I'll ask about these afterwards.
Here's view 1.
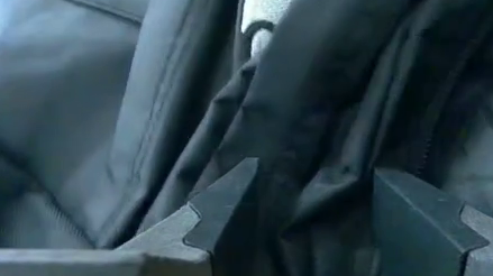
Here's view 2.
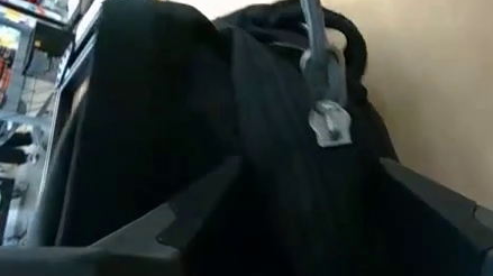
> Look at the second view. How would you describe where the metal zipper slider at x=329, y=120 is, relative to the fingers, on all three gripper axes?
3 millimeters to the right / 20 millimeters up / 8 millimeters back.
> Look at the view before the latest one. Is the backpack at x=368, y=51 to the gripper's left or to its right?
Right.
